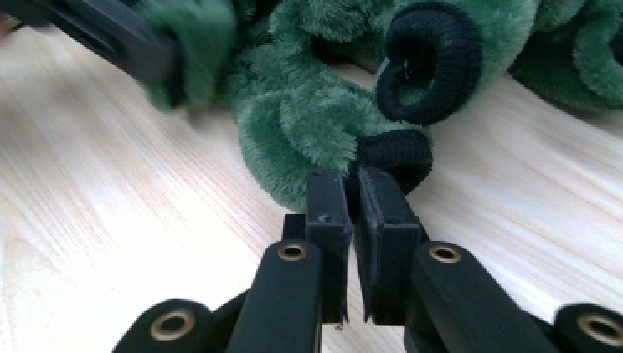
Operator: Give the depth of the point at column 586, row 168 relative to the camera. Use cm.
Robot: Depth: 15.2 centimetres.
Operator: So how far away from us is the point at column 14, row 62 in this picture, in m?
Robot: Roughly 0.261 metres from the viewpoint.
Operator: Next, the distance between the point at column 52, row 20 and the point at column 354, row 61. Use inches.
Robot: Somewhere around 5.4 inches.
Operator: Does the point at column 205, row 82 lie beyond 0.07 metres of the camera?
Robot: Yes
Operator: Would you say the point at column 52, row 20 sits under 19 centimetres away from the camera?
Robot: Yes
